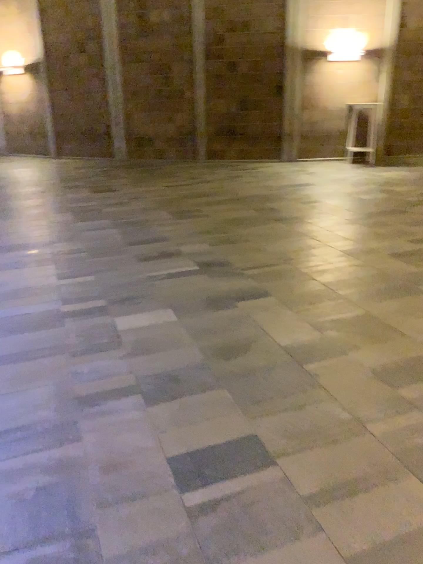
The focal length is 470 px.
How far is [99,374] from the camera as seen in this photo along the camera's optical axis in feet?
8.07

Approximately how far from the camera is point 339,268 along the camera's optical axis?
12.8 ft

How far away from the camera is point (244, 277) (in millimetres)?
3748

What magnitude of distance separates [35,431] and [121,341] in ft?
2.74

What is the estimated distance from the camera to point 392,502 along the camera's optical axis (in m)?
1.67

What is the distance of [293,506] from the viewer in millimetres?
1643

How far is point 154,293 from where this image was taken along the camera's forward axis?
349 cm

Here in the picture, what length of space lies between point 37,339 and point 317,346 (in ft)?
5.47

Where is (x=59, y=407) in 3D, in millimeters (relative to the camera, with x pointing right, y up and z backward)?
(-710, -619, -2201)

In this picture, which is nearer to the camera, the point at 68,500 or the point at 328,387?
the point at 68,500

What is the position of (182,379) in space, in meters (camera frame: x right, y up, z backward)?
(-0.14, -0.53, -2.42)

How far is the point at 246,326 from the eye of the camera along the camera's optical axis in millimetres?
2971

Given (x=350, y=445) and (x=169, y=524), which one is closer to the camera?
(x=169, y=524)

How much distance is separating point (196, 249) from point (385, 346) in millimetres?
2199

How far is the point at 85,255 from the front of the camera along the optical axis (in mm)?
4309

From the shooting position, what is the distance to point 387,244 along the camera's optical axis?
452cm

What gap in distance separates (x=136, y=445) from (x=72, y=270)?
2.28 meters

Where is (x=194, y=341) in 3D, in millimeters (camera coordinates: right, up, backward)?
(-100, -392, -2793)

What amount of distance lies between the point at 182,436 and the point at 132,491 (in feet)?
1.13

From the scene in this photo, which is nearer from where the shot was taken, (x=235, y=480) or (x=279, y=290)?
(x=235, y=480)

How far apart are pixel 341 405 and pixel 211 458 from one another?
689 millimetres

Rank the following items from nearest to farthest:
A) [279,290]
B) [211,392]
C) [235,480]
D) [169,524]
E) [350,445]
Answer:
1. [169,524]
2. [235,480]
3. [350,445]
4. [211,392]
5. [279,290]

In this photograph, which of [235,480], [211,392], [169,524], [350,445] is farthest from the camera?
[211,392]
